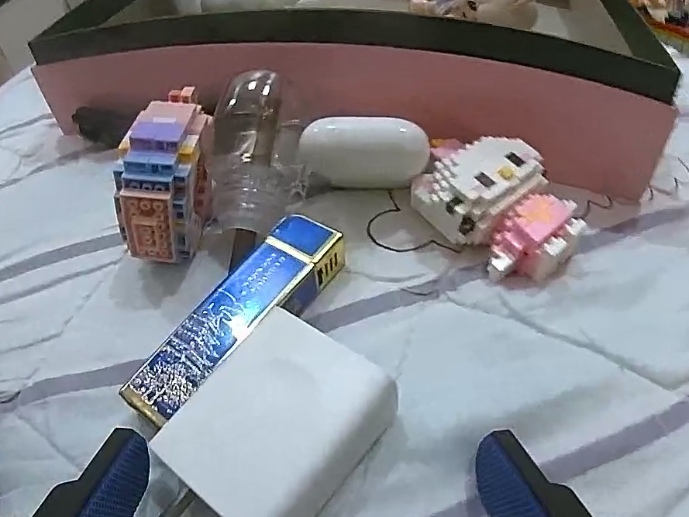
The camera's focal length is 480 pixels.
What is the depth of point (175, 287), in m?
0.153
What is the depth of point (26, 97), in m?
0.254
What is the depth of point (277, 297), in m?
0.131
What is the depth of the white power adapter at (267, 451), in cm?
11.2
